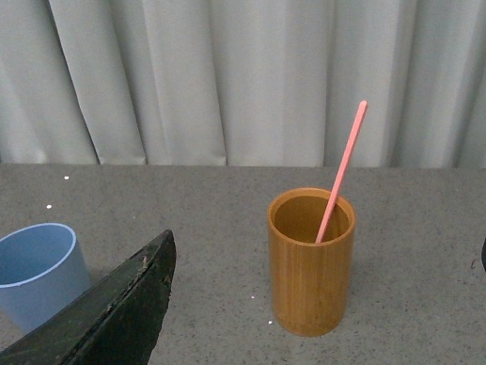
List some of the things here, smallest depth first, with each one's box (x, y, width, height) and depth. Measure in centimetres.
- orange cup: [268, 188, 87, 149], 33.7 cm
- pink stick: [316, 101, 52, 143], 35.1 cm

